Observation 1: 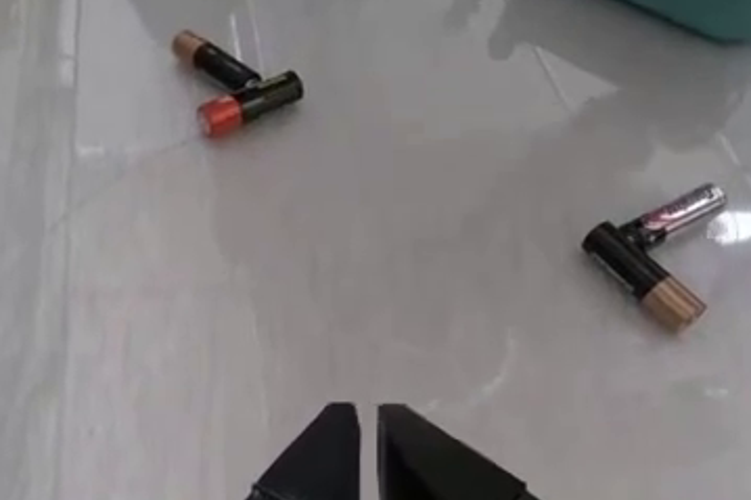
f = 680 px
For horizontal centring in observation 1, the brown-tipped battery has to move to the left.
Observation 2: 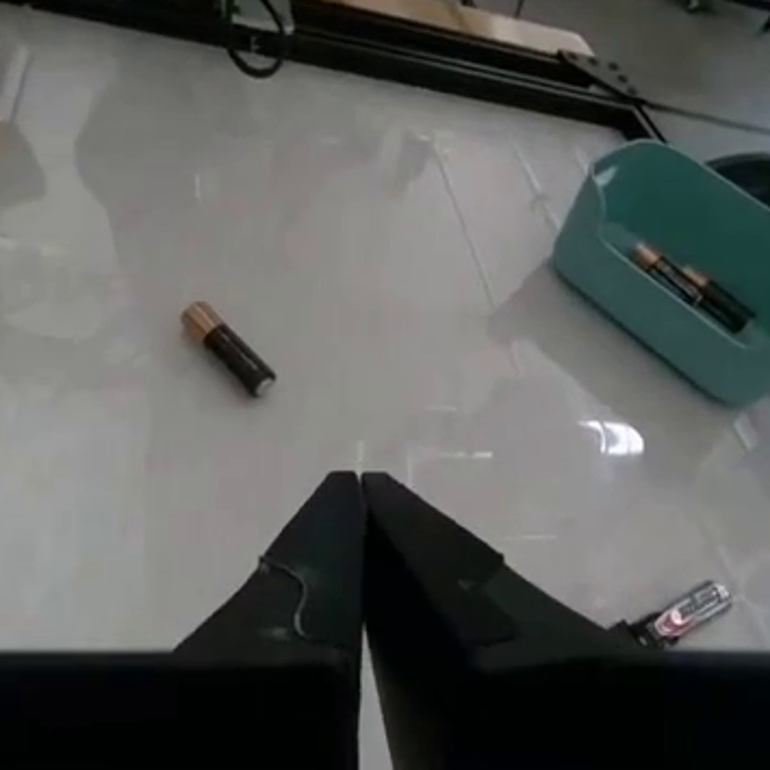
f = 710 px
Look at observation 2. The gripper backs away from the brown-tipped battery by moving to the right.
